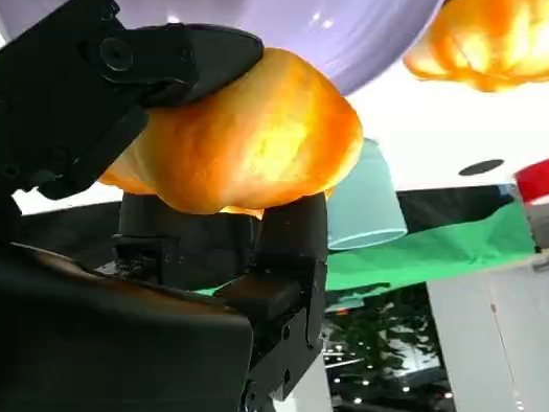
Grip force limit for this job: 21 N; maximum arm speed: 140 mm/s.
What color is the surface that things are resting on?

White

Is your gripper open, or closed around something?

Closed around an object

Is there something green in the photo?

Yes, there is a green cloth-like strip in view.

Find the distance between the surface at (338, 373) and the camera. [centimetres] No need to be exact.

429 cm or so.

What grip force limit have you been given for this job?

The grip force limit is 21 N.

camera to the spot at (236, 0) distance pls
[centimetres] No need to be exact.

20 cm, roughly.

